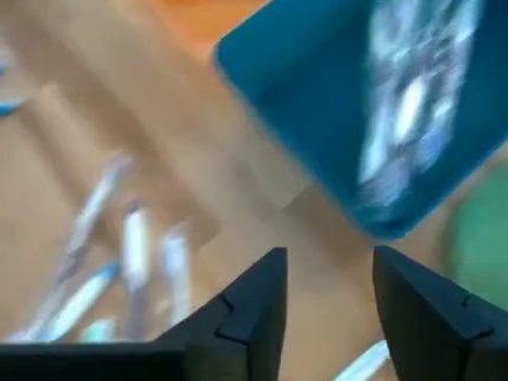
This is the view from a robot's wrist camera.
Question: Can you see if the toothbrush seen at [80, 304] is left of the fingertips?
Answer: Yep

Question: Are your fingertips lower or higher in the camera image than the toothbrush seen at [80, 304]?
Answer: Higher

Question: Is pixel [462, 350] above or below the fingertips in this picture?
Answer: Below

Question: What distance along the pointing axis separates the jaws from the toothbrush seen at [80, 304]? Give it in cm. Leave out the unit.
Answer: 13.6

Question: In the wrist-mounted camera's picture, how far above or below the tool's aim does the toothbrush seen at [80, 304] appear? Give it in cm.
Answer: 11.8 down

